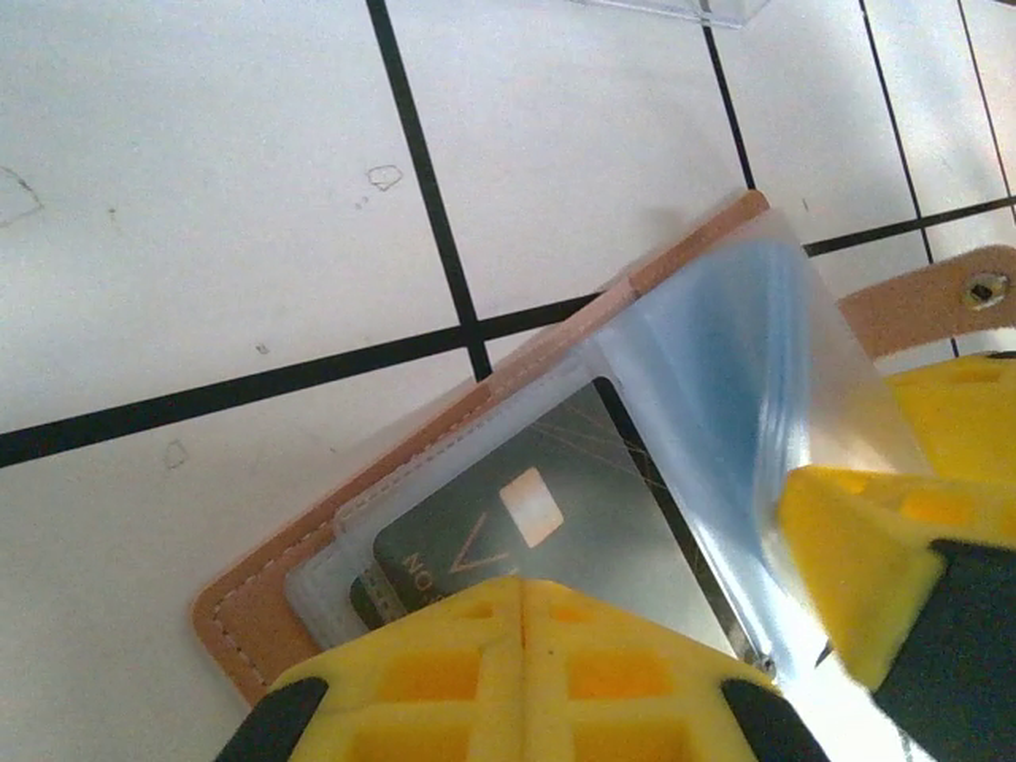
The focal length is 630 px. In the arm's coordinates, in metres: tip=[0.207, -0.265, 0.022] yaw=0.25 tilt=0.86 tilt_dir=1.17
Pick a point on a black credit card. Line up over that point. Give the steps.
Black credit card: pixel (554, 524)
Going straight down, the gripper lands at: (464, 600)
Error right in the picture ≈ 0.011 m
Error up in the picture ≈ 0.013 m
Picture right, in the arm's axes = (cos(yaw), sin(yaw)) = (cos(0.25), sin(0.25)) = (0.969, 0.247)
Picture up, in the arm's axes = (-sin(yaw), cos(yaw)) = (-0.247, 0.969)
Move = error right * picture right + error up * picture up = 0.011 * (0.969, 0.247) + 0.013 * (-0.247, 0.969) = (0.007, 0.015) m
Target = tip + move = (0.207, -0.265) + (0.007, 0.015) = (0.214, -0.250) m
Length of the move = sqrt(0.007^2 + 0.015^2) = 0.017 m
Lined up already (within 0.02 m)? 0.017 < 0.02, so yes
